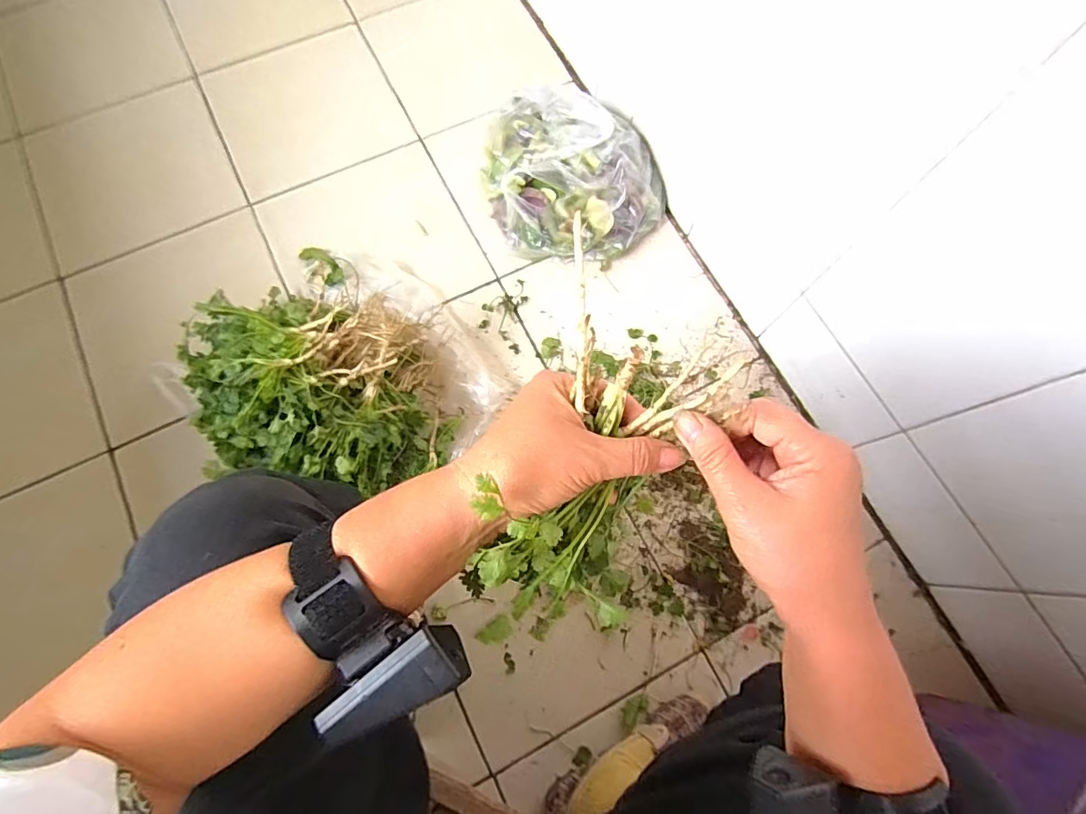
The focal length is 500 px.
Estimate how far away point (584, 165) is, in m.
0.739
